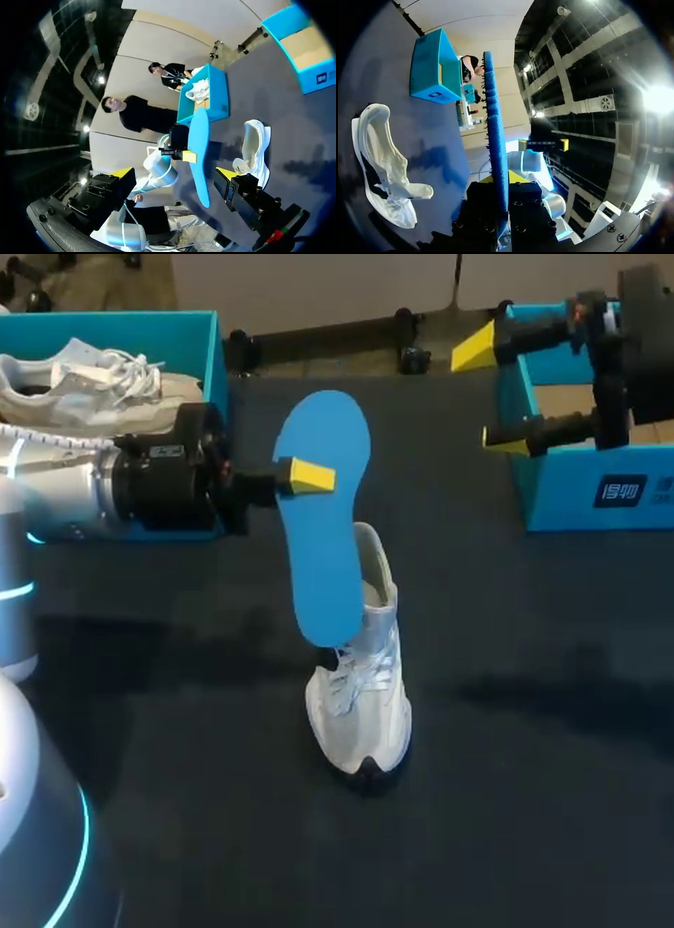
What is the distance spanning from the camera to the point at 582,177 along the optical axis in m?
3.66

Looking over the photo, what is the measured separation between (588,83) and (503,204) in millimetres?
4128

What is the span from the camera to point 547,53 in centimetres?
387.0

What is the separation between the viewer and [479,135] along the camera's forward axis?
2.28 meters

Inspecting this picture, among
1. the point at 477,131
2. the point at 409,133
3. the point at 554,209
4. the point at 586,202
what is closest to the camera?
the point at 409,133

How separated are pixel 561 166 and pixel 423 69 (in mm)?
5972

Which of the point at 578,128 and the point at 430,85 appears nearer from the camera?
the point at 430,85

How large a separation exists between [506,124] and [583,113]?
9.908ft

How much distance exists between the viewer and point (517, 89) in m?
2.57

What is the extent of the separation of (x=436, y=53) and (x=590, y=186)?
18.078 feet

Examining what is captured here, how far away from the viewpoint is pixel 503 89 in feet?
8.30

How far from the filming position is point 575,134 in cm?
392.3

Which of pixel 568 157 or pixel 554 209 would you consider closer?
pixel 554 209

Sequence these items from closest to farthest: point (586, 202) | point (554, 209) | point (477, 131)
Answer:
point (554, 209) → point (477, 131) → point (586, 202)

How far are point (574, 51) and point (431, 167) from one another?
14.736 ft

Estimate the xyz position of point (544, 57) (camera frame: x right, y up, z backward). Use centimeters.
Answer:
(183.2, 328.4, -411.8)

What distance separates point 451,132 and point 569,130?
470.9cm

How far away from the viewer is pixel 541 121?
13.18 inches

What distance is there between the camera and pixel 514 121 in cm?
240.5

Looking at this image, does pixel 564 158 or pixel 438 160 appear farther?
pixel 564 158

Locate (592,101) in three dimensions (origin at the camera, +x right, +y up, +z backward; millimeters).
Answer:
(2844, 894, -2673)

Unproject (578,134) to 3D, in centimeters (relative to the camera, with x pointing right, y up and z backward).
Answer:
(296.2, -21.7, -374.6)

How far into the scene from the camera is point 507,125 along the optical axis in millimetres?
2370
